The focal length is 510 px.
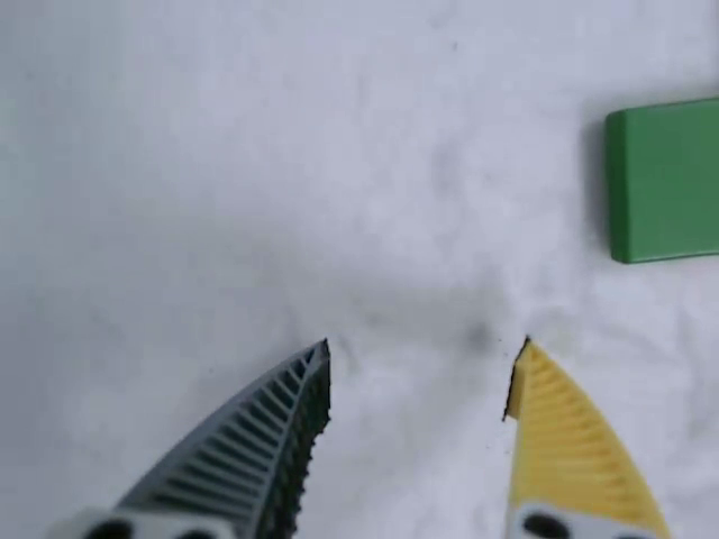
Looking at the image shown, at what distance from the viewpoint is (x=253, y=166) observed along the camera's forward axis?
0.421 ft

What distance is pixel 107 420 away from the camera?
14.2cm

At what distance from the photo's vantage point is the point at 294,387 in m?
0.11

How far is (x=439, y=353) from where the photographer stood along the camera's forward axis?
0.14 metres

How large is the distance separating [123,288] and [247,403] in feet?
0.19

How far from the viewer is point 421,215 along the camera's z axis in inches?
5.06

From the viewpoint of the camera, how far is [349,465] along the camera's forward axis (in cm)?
14.1

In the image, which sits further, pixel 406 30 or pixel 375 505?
pixel 375 505

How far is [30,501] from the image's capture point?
147mm

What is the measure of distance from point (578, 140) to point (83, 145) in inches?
4.84

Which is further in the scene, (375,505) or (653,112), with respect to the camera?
(375,505)

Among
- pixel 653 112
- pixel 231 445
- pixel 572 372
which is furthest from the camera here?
pixel 572 372

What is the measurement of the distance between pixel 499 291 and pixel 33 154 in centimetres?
12.5

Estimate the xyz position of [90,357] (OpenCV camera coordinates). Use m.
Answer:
(-0.073, 0.024, 0.139)

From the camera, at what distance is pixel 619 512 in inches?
3.13

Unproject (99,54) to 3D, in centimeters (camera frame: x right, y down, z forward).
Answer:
(-6.4, -5.3, 12.5)

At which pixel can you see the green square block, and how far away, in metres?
(663, 181), 0.116 metres

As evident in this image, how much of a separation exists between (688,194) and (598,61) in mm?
37
